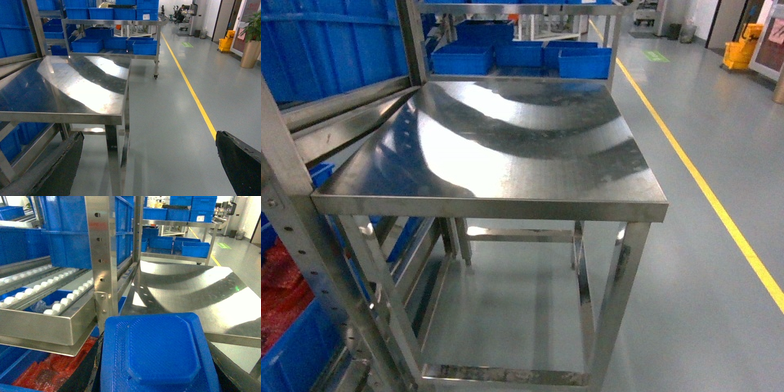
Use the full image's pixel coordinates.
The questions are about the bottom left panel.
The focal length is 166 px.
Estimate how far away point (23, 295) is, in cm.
48.3
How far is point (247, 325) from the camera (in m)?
0.522
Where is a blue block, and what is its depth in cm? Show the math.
Location: (159, 355)
Endpoints: (102, 351), (210, 351)
Apparent size = 210 - 102 = 108 px
Actual size: about 4.4 cm
Depth = focal length * actual size / apparent size = 166 * 4.4 / 108 = 6.8 cm
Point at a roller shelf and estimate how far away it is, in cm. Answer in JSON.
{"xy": [49, 328], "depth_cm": 33.8}
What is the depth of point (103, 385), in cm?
6.3
